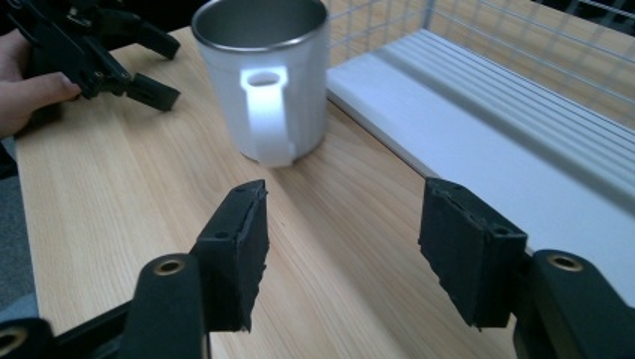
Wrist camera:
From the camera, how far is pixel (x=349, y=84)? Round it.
Its depth is about 0.30 m.
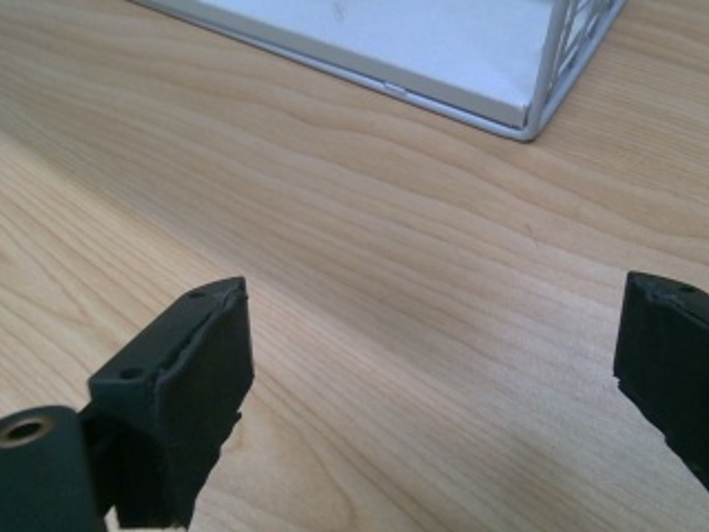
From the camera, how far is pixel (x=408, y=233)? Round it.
Its depth is about 0.17 m.
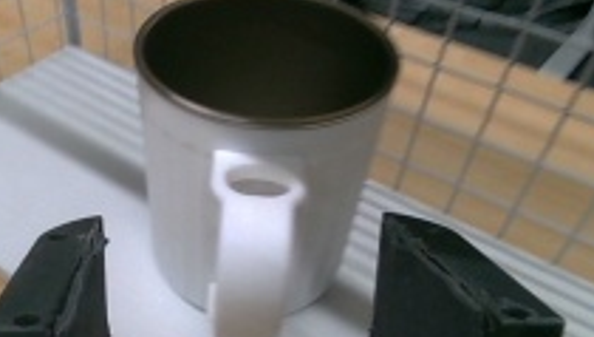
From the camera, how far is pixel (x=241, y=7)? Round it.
Its depth is about 0.24 m.
